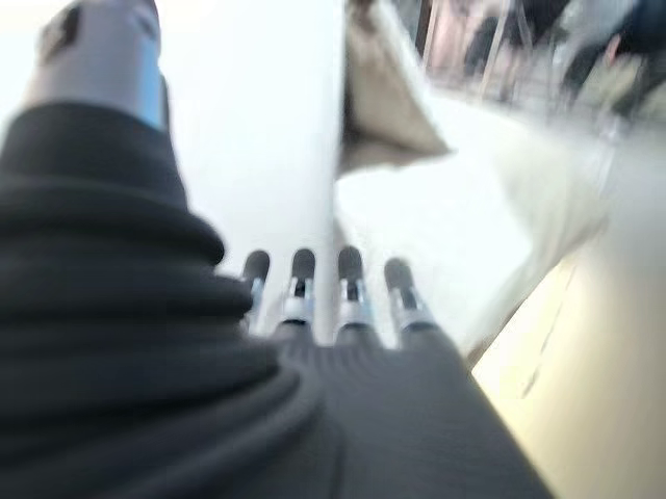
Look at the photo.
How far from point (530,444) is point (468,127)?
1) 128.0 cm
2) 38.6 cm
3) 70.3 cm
3)
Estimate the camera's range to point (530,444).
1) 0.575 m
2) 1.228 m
1)
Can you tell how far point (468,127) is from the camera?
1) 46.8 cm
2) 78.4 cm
2)
